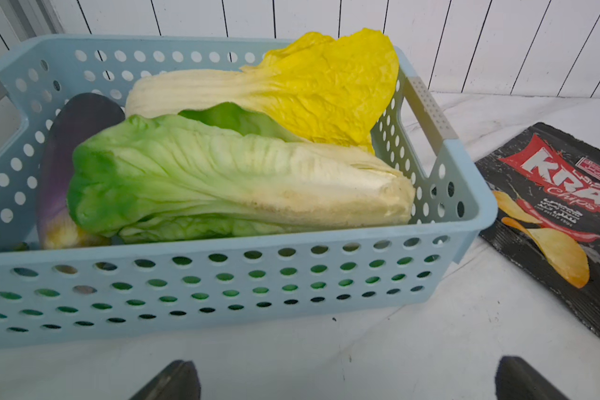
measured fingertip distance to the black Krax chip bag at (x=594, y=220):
26 centimetres
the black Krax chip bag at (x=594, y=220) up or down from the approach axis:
down
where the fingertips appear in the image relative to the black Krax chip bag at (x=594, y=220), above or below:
below
